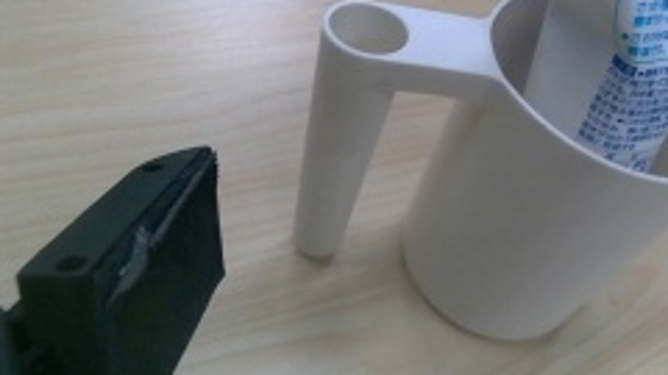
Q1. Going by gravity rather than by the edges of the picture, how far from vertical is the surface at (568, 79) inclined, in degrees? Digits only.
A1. 2

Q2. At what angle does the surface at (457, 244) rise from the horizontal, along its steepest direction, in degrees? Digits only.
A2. 89

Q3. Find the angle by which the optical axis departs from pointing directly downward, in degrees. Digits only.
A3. 38

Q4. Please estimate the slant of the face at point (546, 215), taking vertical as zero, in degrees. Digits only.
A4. 4

